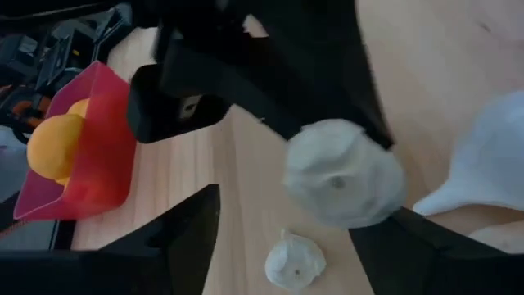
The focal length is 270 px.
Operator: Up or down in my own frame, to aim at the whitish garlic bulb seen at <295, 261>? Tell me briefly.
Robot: Move down in the image.
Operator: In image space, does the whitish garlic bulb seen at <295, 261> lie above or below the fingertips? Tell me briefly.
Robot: The whitish garlic bulb seen at <295, 261> appears below the fingertips in the photo.
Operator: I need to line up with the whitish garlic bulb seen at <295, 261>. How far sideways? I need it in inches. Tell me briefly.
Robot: About 0.4 inches right.
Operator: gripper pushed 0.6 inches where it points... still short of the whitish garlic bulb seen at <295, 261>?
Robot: Yes
